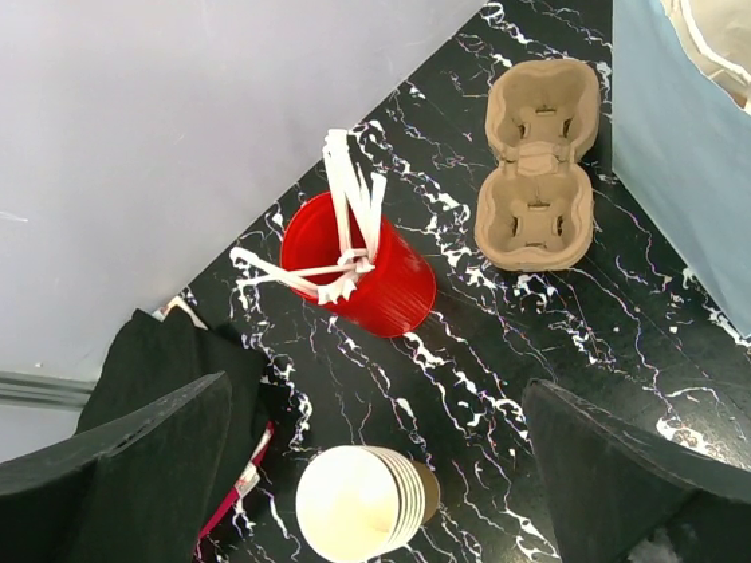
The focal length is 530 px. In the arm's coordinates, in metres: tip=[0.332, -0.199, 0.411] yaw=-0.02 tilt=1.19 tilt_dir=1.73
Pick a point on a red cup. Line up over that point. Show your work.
Red cup: at (390, 302)
Where the gripper would land: (540, 451)
Gap right in the picture ≈ -0.121 m
Gap up in the picture ≈ 0.137 m
Picture right, in the arm's axes = (cos(yaw), sin(yaw)) = (cos(-0.02), sin(-0.02)) = (1.000, -0.020)
Picture up, in the arm's axes = (-sin(yaw), cos(yaw)) = (0.020, 1.000)
Move = gap right * picture right + gap up * picture up = -0.121 * (1.000, -0.020) + 0.137 * (0.020, 1.000) = (-0.118, 0.139) m
Goal = tip + move = (0.332, -0.199) + (-0.118, 0.139) = (0.214, -0.060) m
Length of the move = sqrt((-0.118)^2 + 0.139^2) = 0.182 m
Already lined up (within 0.02 m)? 0.182 >= 0.02, so no
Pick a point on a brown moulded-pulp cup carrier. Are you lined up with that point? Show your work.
Brown moulded-pulp cup carrier: at (534, 209)
Where the gripper would land: (540, 451)
Gap right in the picture ≈ 0.013 m
Gap up in the picture ≈ 0.238 m
Picture right, in the arm's axes = (cos(yaw), sin(yaw)) = (cos(-0.02), sin(-0.02)) = (1.000, -0.020)
Picture up, in the arm's axes = (-sin(yaw), cos(yaw)) = (0.020, 1.000)
Move = gap right * picture right + gap up * picture up = 0.013 * (1.000, -0.020) + 0.238 * (0.020, 1.000) = (0.018, 0.238) m
Goal = tip + move = (0.332, -0.199) + (0.018, 0.238) = (0.350, 0.039) m
Length of the move = sqrt(0.018^2 + 0.238^2) = 0.239 m
Lined up (within 0.02 m)? 0.239 >= 0.02, so no
